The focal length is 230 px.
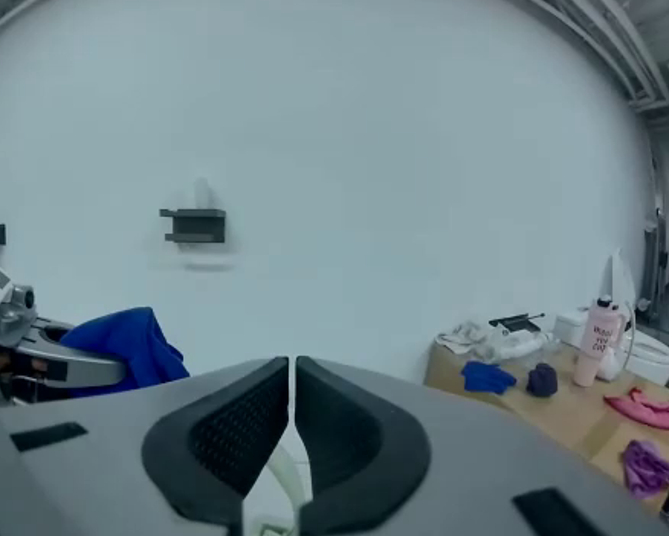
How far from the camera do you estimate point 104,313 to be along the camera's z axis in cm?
54.6

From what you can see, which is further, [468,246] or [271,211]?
[468,246]

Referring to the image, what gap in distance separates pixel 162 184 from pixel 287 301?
0.52 metres

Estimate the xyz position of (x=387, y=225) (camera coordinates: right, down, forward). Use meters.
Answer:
(0.162, -0.128, 0.696)

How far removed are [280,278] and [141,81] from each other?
0.81m

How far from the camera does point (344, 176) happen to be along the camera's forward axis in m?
0.65

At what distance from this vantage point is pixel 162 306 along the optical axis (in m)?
0.59

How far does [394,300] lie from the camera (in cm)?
74.1

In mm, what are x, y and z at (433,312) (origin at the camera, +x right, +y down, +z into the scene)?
(338, 152, 777)

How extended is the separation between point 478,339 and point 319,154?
30.77 inches

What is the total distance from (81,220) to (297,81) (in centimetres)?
85.0

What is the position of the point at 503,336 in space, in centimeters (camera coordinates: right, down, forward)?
(57.1, 23.2, 70.0)

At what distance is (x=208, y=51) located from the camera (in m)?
0.48

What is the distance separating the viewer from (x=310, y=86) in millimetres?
577

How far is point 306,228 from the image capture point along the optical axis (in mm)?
651

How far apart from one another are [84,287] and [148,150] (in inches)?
20.93

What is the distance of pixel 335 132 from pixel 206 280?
0.59m

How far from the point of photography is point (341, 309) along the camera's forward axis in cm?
71.1

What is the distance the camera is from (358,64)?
59.2cm

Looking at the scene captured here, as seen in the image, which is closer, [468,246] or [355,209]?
[355,209]
